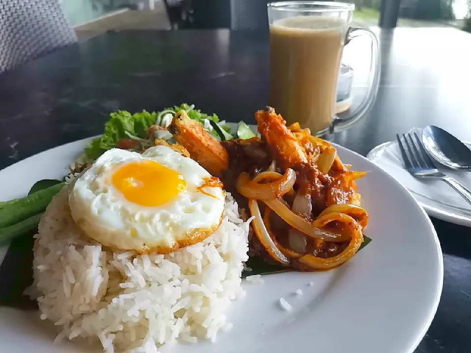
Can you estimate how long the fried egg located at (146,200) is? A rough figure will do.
Approximately 0.09 m.
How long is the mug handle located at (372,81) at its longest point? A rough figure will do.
Approximately 0.08 m.
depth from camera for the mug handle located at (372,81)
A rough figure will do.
Approximately 0.55 m.
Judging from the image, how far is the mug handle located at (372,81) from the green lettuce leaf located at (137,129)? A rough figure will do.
Approximately 0.21 m.
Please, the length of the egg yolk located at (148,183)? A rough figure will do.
Approximately 0.05 m.
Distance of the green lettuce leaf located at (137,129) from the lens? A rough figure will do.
Approximately 0.56 m.
